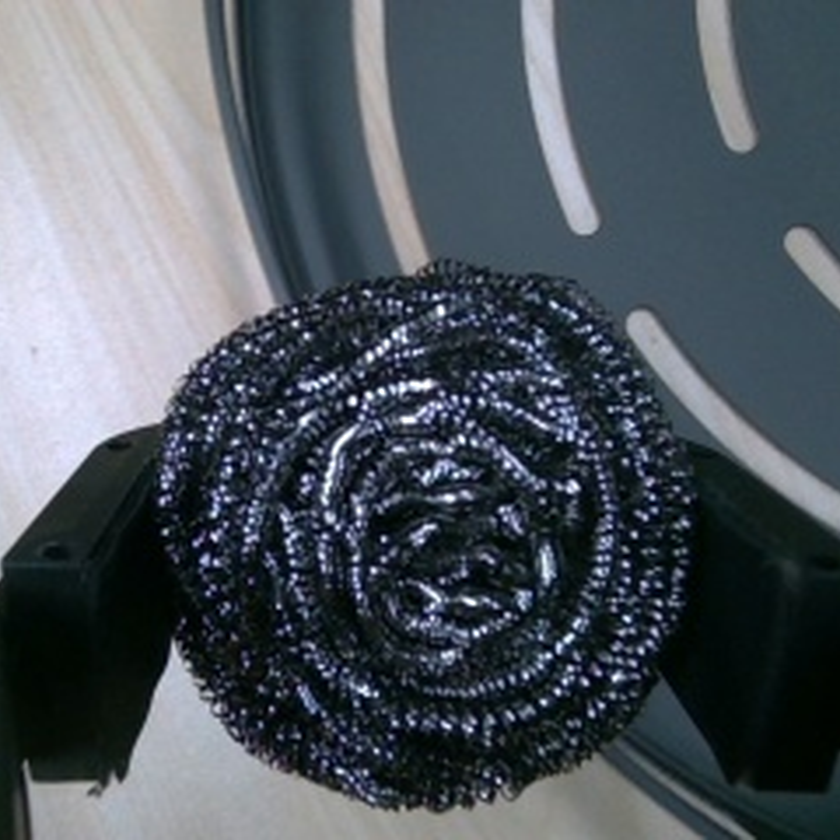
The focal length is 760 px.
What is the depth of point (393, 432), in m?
0.064
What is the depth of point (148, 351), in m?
0.186
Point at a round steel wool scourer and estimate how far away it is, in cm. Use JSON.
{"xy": [425, 498], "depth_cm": 6.3}
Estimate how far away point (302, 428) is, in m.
0.066
